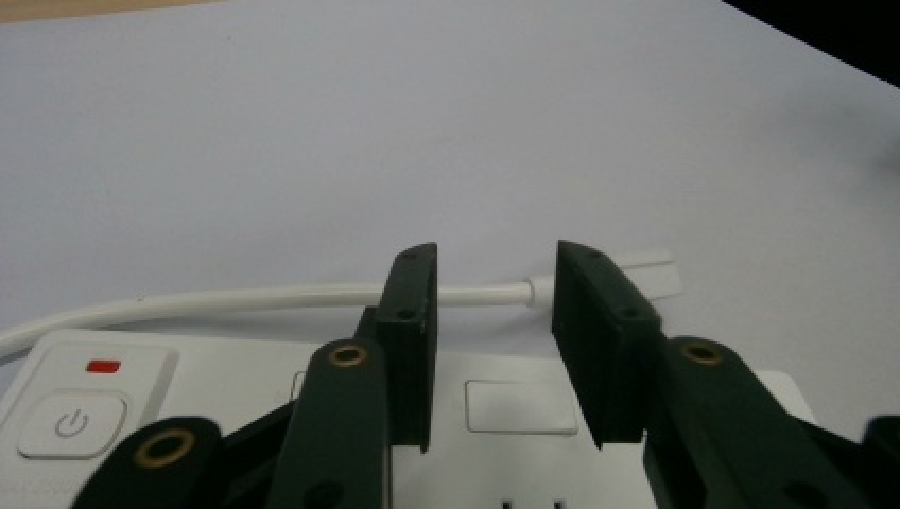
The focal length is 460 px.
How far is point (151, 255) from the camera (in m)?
0.161
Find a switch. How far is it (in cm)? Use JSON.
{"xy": [73, 423], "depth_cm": 9.8}
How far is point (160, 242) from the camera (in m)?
0.165
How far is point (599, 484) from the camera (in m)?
0.112
